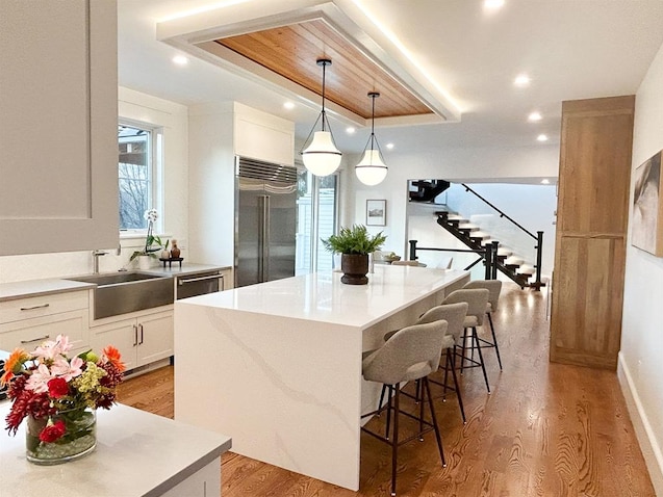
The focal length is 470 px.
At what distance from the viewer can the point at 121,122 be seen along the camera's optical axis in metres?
4.75

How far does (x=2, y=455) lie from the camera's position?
1.11 meters

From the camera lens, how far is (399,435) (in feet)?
10.3

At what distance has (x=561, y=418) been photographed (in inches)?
136

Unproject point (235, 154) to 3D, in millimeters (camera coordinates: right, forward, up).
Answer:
(-1022, 5044, 1005)

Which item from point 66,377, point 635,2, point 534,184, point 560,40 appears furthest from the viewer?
point 534,184

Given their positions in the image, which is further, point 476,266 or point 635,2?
point 476,266

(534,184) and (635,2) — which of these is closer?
(635,2)

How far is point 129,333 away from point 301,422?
2127mm

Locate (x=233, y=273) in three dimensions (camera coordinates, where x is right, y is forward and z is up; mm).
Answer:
(-1061, 5126, -276)

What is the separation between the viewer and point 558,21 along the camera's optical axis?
2877 millimetres

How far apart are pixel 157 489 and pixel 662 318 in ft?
9.38

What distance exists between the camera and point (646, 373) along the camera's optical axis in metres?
3.11

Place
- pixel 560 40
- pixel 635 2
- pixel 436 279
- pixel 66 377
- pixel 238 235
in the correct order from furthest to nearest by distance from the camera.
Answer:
pixel 238 235 → pixel 436 279 → pixel 560 40 → pixel 635 2 → pixel 66 377

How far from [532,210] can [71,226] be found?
1101cm

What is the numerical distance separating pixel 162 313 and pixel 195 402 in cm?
165

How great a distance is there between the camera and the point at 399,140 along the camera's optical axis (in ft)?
23.8

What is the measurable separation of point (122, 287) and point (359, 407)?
2.46 meters

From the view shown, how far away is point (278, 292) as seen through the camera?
10.9 feet

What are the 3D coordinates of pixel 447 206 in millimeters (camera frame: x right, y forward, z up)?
(2770, 11333, 1011)

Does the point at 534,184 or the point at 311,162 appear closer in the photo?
the point at 311,162

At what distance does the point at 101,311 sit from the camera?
149 inches

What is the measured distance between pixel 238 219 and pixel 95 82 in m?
4.37
